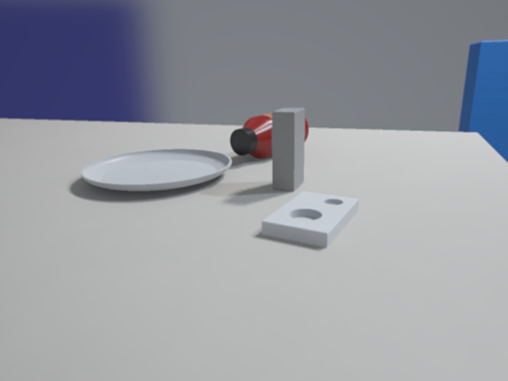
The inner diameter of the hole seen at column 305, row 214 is 2.2 centimeters.
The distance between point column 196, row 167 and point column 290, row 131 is 13.1 centimeters.
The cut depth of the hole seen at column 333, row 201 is 0.4 centimeters.
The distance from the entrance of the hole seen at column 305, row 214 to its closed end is 0.6 centimeters.
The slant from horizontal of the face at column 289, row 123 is 90°.
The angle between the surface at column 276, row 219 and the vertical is 89°.
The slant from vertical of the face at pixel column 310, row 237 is 0°.
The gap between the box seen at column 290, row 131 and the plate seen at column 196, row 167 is 5.1 centimeters.
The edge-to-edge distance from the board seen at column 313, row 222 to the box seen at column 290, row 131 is 2.7 centimeters.
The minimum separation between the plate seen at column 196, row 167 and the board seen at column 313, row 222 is 8.8 centimeters.
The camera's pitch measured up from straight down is 72°.
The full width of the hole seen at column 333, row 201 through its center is 1.4 centimeters.
